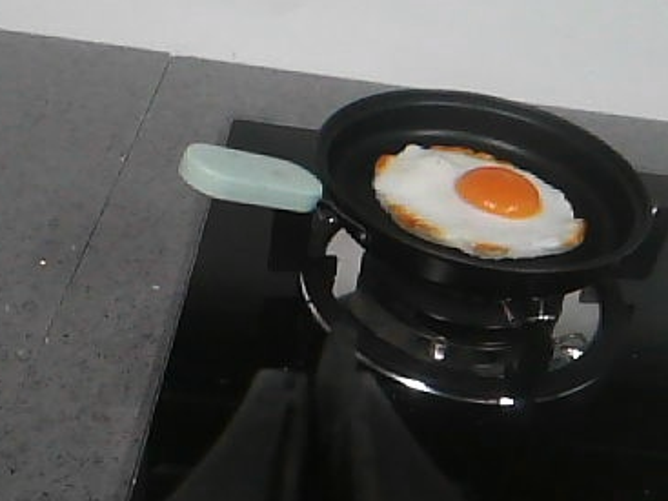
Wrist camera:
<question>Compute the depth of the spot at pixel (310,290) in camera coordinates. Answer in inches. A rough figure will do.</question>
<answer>18 in</answer>
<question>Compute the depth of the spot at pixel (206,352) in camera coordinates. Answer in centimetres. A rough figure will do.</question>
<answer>44 cm</answer>
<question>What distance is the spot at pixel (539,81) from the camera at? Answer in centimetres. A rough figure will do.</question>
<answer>71 cm</answer>
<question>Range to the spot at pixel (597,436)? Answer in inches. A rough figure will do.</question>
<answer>17 in</answer>
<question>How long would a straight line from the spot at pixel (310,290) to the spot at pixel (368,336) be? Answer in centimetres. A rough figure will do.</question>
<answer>4 cm</answer>
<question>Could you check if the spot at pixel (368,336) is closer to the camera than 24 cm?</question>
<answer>no</answer>
